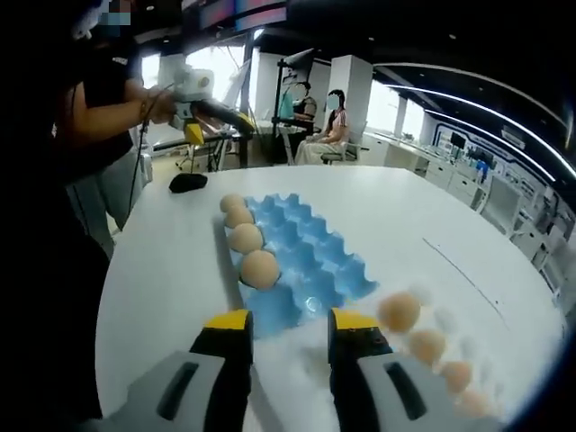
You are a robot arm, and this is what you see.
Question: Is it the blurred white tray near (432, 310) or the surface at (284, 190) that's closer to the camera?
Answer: The nearer one is the blurred white tray near (432, 310).

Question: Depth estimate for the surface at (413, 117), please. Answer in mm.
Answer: 4986 mm from the camera.

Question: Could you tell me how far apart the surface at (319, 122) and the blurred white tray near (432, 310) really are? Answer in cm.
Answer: It's about 492.2 cm.

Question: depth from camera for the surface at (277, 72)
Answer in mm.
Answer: The depth is 3379 mm.

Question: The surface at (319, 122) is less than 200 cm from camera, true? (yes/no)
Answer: no

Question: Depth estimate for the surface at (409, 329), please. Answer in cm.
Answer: Approximately 13.0 cm.

